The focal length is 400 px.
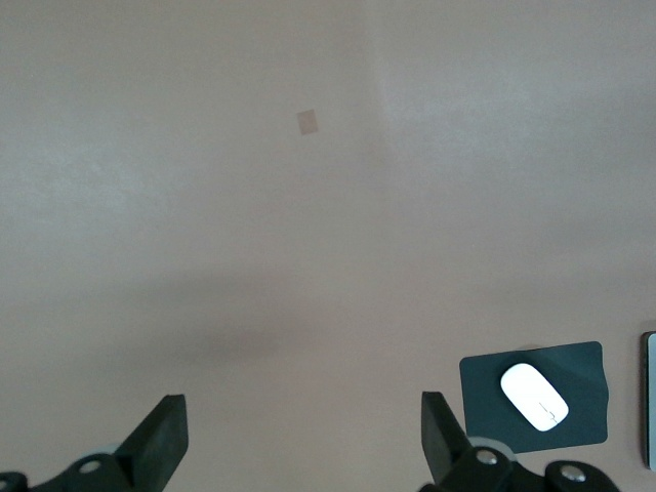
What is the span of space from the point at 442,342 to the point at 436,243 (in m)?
0.144

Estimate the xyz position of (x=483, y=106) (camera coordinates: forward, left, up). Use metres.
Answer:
(0.524, -0.202, 0.192)

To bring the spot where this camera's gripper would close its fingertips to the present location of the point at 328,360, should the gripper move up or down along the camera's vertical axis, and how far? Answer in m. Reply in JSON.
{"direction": "down", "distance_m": 0.097}

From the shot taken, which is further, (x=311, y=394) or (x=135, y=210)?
(x=311, y=394)

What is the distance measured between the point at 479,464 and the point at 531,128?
53.1 centimetres

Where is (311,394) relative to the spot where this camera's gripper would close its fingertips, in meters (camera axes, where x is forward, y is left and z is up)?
(0.418, 0.019, -0.148)

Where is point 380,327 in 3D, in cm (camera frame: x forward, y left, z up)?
(56.7, -7.1, -11.0)

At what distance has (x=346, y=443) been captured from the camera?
1.944ft

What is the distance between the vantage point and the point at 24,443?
1.954 feet

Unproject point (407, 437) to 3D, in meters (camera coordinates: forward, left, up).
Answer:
(0.590, -0.114, -0.279)

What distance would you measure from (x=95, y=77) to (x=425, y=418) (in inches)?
23.27

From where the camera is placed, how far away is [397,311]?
1.848 ft

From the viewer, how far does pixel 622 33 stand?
51.0 centimetres

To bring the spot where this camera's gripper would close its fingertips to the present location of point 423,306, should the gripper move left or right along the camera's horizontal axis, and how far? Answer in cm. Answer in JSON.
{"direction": "right", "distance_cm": 14.1}

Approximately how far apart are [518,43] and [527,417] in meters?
0.512

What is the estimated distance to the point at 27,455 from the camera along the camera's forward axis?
0.598m

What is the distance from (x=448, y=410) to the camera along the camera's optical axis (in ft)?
0.431

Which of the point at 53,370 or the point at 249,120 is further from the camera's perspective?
the point at 53,370

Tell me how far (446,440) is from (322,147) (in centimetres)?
46.3

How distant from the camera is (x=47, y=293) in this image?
564mm

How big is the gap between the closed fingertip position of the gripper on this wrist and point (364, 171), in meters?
0.413

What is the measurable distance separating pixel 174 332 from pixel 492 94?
1.797 ft

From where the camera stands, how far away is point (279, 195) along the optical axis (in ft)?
1.779

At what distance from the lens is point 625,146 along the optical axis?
0.529m
